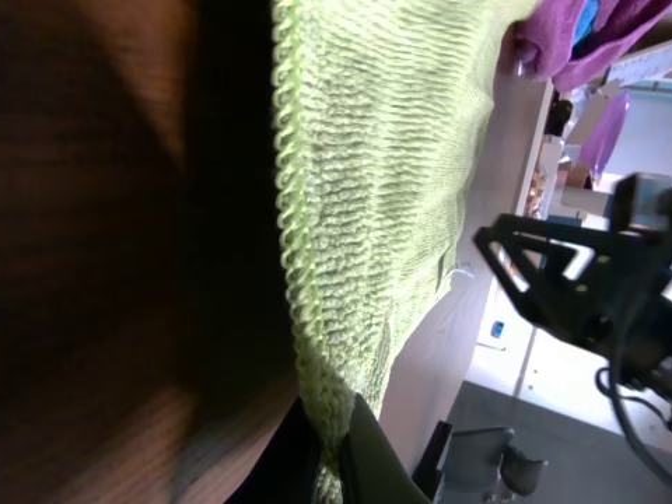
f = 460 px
Operator: Find which of the spot at (97, 107) and the spot at (573, 389) lies farther from the camera.
Robot: The spot at (573, 389), it's more distant.
Operator: Please report the distance between the lens and the spot at (668, 143). A rough figure will do.
Robot: Approximately 2.9 m.
Operator: State how much farther from the camera the spot at (494, 455) is than the spot at (191, 135). A rough figure will do.
Robot: The spot at (494, 455) sits 1.9 m further back.
